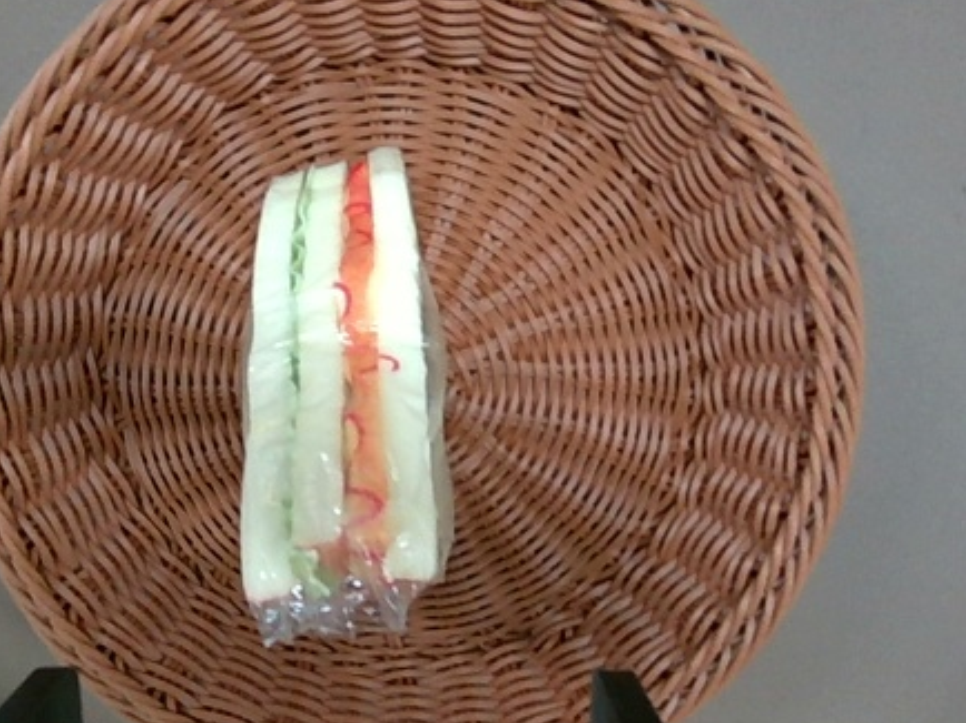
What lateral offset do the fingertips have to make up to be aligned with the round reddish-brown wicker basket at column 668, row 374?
right 107 millimetres
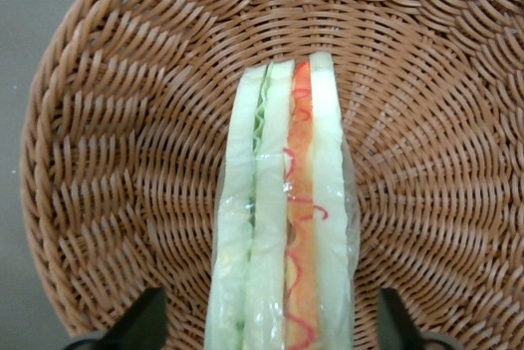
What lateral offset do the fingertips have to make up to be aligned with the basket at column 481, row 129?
right 111 millimetres
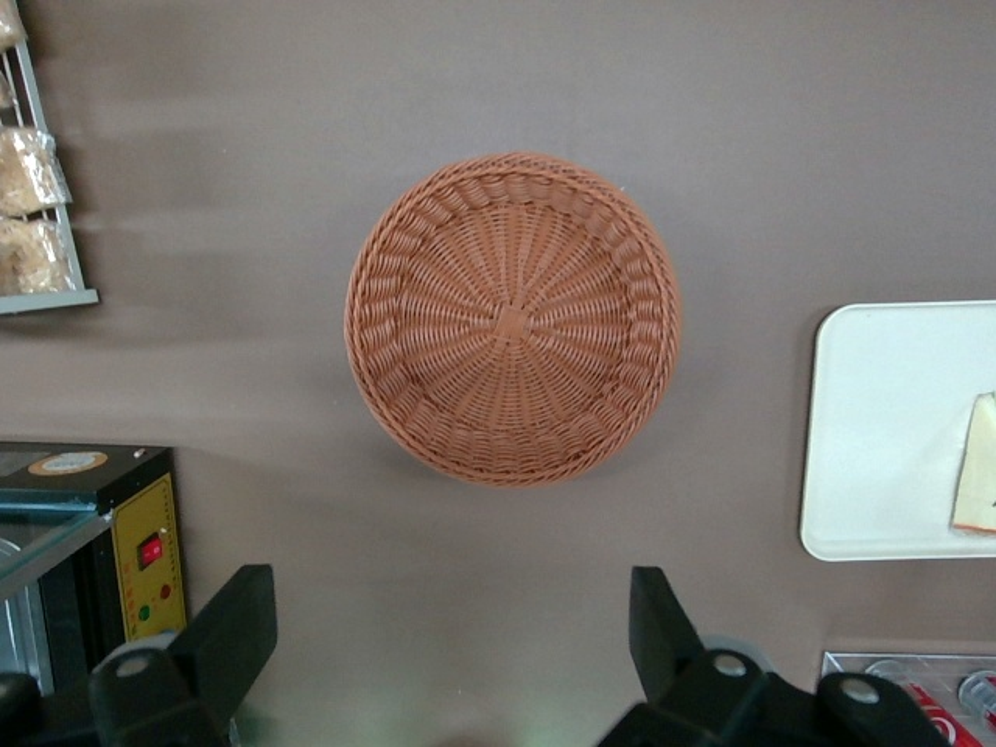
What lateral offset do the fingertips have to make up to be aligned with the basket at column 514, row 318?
right 26 millimetres
